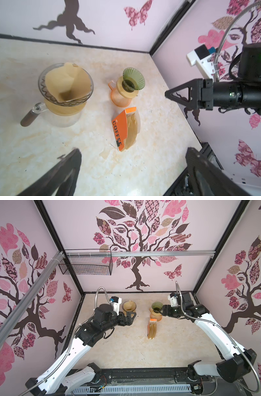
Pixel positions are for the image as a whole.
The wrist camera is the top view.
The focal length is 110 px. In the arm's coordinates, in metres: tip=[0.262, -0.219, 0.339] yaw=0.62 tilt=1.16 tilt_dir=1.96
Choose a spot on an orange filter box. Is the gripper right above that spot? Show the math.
Orange filter box: at (125, 129)
Spot straight below the gripper: (80, 173)
Offset right in the image ≈ 0.101 m
Offset up in the image ≈ 0.114 m
Image right, in the arm's axes = (cos(yaw), sin(yaw)) = (cos(0.62), sin(0.62)) = (0.814, 0.581)
Image up, in the arm's axes = (-sin(yaw), cos(yaw)) = (-0.581, 0.814)
Move = offset right * image right + offset up * image up = 0.101 * (0.814, 0.581) + 0.114 * (-0.581, 0.814) = (0.016, 0.151) m
Target = tip + move = (0.262, -0.219) + (0.016, 0.151) = (0.278, -0.068) m
Distance to move = sqrt(0.016^2 + 0.151^2) = 0.152 m
Lined up (within 0.02 m)? 0.152 >= 0.02, so no
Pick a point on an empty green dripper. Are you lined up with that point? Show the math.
Empty green dripper: at (134, 81)
Spot straight below the gripper: (80, 173)
Offset right in the image ≈ 0.118 m
Offset up in the image ≈ 0.300 m
Image right, in the arm's axes = (cos(yaw), sin(yaw)) = (cos(0.62), sin(0.62)) = (0.814, 0.581)
Image up, in the arm's axes = (-sin(yaw), cos(yaw)) = (-0.581, 0.814)
Move = offset right * image right + offset up * image up = 0.118 * (0.814, 0.581) + 0.300 * (-0.581, 0.814) = (-0.078, 0.313) m
Target = tip + move = (0.262, -0.219) + (-0.078, 0.313) = (0.184, 0.094) m
Distance to move = sqrt((-0.078)^2 + 0.313^2) = 0.323 m
Lined up (within 0.02 m)? 0.323 >= 0.02, so no
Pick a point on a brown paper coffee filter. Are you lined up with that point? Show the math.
Brown paper coffee filter: at (66, 83)
Spot straight below the gripper: (80, 173)
Offset right in the image ≈ -0.100 m
Offset up in the image ≈ 0.173 m
Image right, in the arm's axes = (cos(yaw), sin(yaw)) = (cos(0.62), sin(0.62)) = (0.814, 0.581)
Image up, in the arm's axes = (-sin(yaw), cos(yaw)) = (-0.581, 0.814)
Move = offset right * image right + offset up * image up = -0.100 * (0.814, 0.581) + 0.173 * (-0.581, 0.814) = (-0.182, 0.083) m
Target = tip + move = (0.262, -0.219) + (-0.182, 0.083) = (0.080, -0.136) m
Distance to move = sqrt((-0.182)^2 + 0.083^2) = 0.200 m
Lined up (within 0.02 m)? 0.200 >= 0.02, so no
